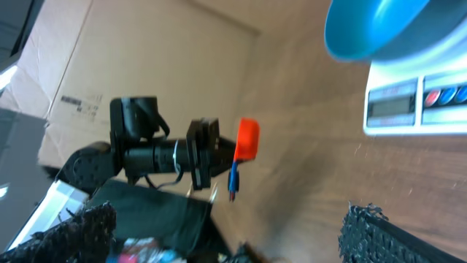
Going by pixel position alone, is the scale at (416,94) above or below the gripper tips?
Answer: above
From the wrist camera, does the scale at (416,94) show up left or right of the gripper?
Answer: right
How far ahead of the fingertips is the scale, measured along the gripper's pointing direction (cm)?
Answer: 19
